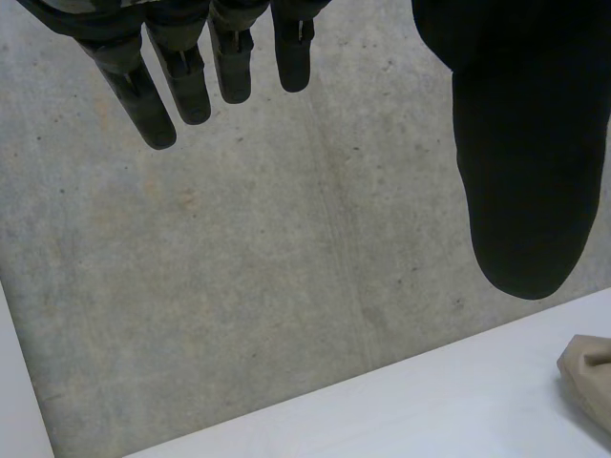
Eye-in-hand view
(1) What depth does the camera see the shorts at (592, 377) at (metres)? Roughly is fine. Answer in JSON.
Solution: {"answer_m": 0.42}
(2) Looking at this photo, what's the depth of the grey concrete wall at (287, 268) (metres)? Roughly is fine. Answer in JSON.
Solution: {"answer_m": 0.70}
(3) Is point (587, 265) nearer to the camera than point (241, 133), or the other way round? Answer in JSON.
Solution: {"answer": "point (241, 133)"}
(4) 0.5 m: is point (285, 389) farther than that from the camera? Answer in JSON.
Solution: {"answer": true}
(5) From where this photo was taken, how far away is point (268, 210) (metres)? Roughly is fine. Answer in JSON.
Solution: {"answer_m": 0.69}
